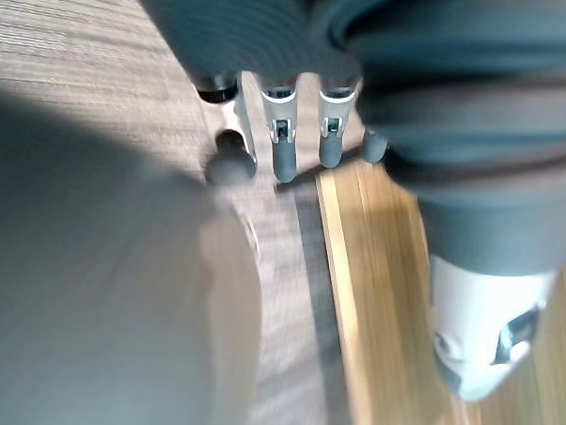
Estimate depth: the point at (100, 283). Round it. ~4 inches
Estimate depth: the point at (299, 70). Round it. ~3 inches
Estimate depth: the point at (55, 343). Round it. ~4 inches
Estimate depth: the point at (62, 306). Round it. ~4 inches
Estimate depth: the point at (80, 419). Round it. ~4 inches
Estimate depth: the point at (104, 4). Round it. ~16 inches
